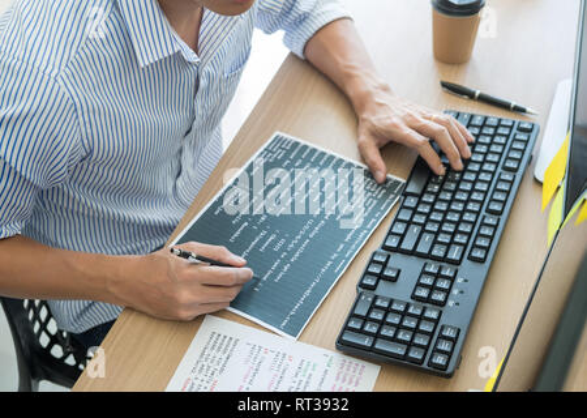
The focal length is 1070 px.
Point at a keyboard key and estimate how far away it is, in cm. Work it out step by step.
Position in the image: (418, 179)
Edge pixels: (411, 195), (423, 161)
Size in the image = √((423 − 411)² + (195 − 161)²) = 36 px
True size ≈ 5.2 cm
Distance = focal length × true size / size in the image = 1070 × 5.2 / 36 = 154.6 cm
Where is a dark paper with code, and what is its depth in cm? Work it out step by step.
Position in the image: (294, 227)
Edge pixels: (231, 308), (346, 160)
Size in the image = √((346 − 231)² + (308 − 160)²) = 187 px
True size ≈ 26.4 cm
Distance = focal length × true size / size in the image = 1070 × 26.4 / 187 = 151.1 cm
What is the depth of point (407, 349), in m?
1.320
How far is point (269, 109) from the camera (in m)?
1.663
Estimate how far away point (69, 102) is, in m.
1.367
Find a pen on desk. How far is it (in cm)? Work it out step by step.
Position in the image: (485, 98)
Edge pixels: (441, 84), (536, 114)
Size in the image = √((536 − 441)² + (114 − 84)²) = 100 px
True size ≈ 15.6 cm
Distance = focal length × true size / size in the image = 1070 × 15.6 / 100 = 166.9 cm
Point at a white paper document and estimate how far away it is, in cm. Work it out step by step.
Position in the image: (265, 365)
Edge pixels: (184, 357), (377, 375)
Size in the image = √((377 − 184)² + (375 − 357)²) = 194 px
True size ≈ 24.5 cm
Distance = focal length × true size / size in the image = 1070 × 24.5 / 194 = 135.1 cm
